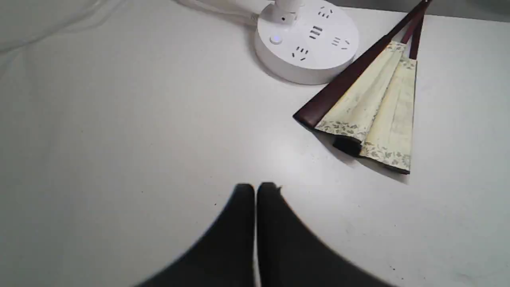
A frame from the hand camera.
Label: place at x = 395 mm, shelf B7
1. The gripper needs to line up with the fan seen at <374, 108>; what side-to-side move does that take?
right 6.1 in
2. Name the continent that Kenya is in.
Africa
3. Along the gripper's pointing direction, would the fan seen at <374, 108> lie beyond a 30 in advance?
no
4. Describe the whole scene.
A mostly empty, pale surface fills the view, with the dark jaws of a gripper at the bottom. Near the top are a round white device with socket-like slots and, to its right, a partly folded item with dark red edges and cream, floral-patterned panels. A pale cable runs across the top left.
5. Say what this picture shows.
A pale tabletop with a partly folded dark red and cream patterned fan and a round white device with sockets, seen past a dark gripper.
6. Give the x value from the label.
395 mm
